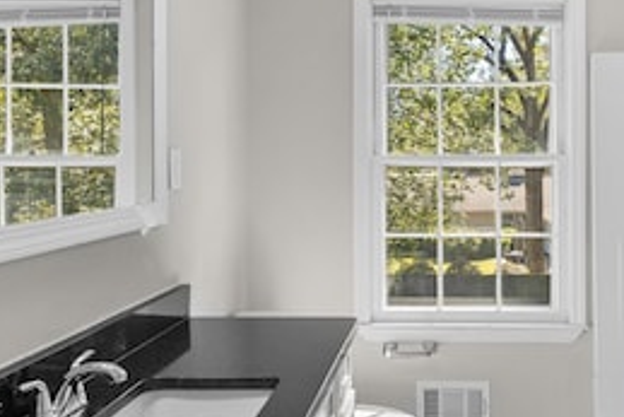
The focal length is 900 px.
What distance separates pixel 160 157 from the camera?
105 inches

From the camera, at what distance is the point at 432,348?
3723 millimetres

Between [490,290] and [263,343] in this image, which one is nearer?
[263,343]

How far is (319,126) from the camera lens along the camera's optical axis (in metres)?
3.80

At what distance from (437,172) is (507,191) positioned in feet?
1.02

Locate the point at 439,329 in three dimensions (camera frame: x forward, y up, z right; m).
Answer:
(3.71, -0.50, 0.53)

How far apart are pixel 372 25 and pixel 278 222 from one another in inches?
36.2

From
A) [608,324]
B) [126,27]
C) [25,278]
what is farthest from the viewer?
[608,324]

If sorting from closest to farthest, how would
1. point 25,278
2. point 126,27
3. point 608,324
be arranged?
point 25,278, point 126,27, point 608,324

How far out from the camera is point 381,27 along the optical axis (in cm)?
379

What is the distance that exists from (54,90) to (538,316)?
238 centimetres

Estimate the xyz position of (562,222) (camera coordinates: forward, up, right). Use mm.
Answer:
(3694, -62, 1054)

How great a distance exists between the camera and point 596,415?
3585 millimetres

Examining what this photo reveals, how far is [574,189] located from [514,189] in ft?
0.86

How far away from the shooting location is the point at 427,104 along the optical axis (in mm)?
3807

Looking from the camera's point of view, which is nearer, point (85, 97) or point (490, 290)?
point (85, 97)

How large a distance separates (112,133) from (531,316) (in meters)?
2.10

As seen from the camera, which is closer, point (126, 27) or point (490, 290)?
point (126, 27)

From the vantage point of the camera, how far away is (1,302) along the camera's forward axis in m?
1.88

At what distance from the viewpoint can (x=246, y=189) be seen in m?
3.82

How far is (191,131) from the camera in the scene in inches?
120

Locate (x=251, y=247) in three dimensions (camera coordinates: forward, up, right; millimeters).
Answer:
(3839, -159, -241)

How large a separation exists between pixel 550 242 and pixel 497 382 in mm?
626
